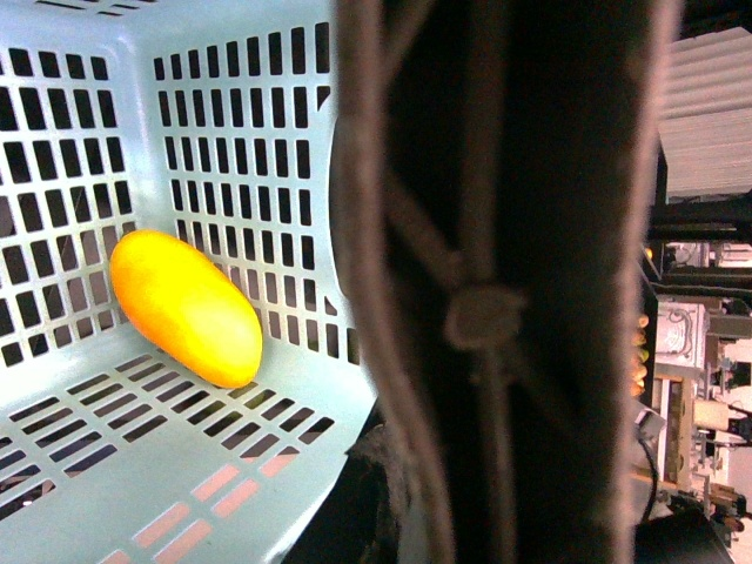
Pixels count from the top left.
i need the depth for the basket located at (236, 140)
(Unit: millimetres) 280 mm
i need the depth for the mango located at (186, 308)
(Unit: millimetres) 273 mm
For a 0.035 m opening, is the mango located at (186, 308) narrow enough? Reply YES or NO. NO
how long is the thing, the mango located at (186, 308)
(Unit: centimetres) 12.1 cm
